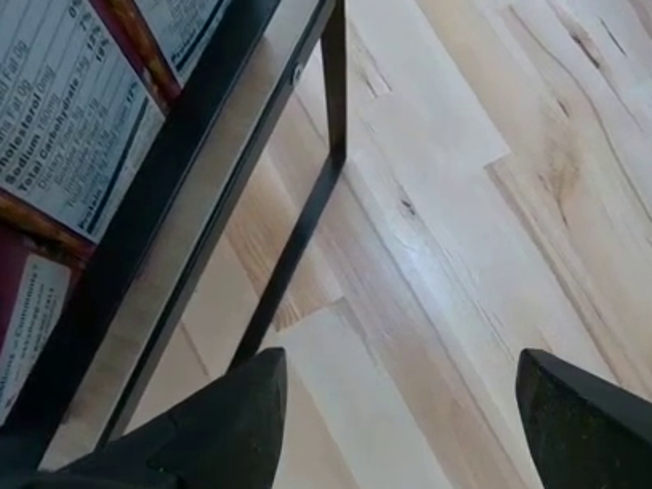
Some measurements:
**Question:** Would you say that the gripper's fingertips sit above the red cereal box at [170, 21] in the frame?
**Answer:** no

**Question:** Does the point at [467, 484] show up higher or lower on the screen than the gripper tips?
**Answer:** lower

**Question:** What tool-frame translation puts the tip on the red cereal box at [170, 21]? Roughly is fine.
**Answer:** left by 5 cm; up by 7 cm; forward by 4 cm

